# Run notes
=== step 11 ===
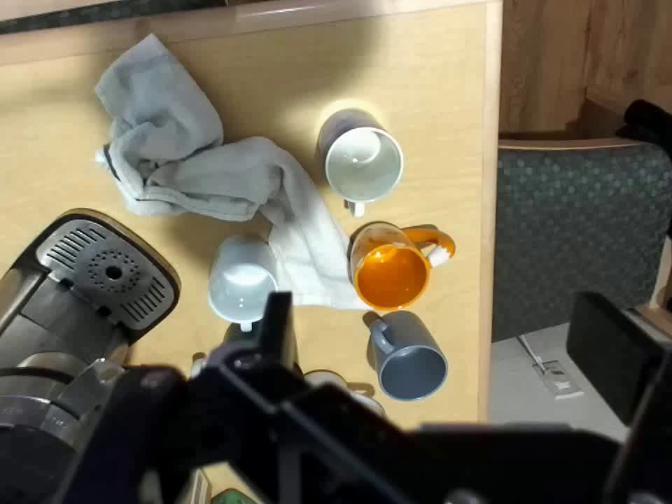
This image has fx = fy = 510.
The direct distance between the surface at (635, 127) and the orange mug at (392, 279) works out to 84 cm.
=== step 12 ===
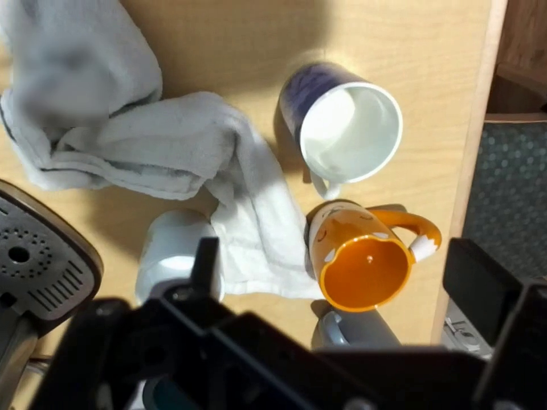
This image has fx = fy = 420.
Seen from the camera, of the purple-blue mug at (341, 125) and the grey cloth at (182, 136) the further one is the purple-blue mug.
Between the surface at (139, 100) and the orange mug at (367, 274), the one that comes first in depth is the surface at (139, 100).
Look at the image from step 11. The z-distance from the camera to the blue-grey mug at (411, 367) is 70 cm.
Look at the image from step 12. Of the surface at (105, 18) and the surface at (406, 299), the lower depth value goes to the surface at (105, 18).
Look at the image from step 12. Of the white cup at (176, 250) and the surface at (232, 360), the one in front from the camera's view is the surface at (232, 360).
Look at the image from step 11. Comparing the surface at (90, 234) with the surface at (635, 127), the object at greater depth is the surface at (635, 127).
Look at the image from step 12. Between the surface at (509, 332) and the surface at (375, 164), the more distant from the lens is the surface at (375, 164).
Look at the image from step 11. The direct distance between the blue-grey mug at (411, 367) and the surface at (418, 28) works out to 43 cm.
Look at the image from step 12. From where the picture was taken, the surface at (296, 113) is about 34 cm away.
